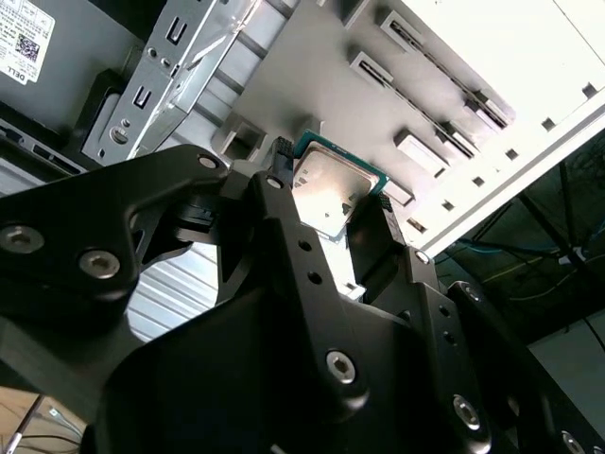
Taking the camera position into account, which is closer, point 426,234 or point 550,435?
point 550,435

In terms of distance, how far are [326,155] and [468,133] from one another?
0.272 m

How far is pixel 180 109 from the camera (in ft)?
1.143

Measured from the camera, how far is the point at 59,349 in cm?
6.0

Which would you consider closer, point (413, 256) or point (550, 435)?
point (550, 435)

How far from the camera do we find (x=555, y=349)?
1.227 meters

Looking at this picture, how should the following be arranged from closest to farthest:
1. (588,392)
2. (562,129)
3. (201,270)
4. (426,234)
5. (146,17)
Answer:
1. (146,17)
2. (562,129)
3. (426,234)
4. (201,270)
5. (588,392)

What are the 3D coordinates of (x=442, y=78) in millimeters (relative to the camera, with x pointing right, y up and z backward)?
(125, 129, -328)

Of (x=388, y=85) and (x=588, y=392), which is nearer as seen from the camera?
(x=388, y=85)

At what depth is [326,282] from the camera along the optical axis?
8.2 cm

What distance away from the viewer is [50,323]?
6.2 centimetres

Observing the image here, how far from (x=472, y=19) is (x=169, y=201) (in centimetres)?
32.3

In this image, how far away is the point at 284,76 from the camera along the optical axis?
0.335m

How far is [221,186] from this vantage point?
0.358 feet

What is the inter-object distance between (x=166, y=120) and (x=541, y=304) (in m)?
1.777

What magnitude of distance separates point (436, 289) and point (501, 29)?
0.300 m

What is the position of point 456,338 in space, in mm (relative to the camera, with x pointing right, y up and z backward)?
(37, -27, -90)

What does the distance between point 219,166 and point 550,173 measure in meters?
1.433

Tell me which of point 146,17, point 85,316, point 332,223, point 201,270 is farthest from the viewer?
point 201,270

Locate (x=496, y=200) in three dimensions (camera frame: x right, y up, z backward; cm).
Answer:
(21.0, 2.7, -40.0)

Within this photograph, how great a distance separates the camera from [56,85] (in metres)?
0.197

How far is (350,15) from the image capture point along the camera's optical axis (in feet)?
0.928

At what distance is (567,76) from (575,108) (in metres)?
0.033
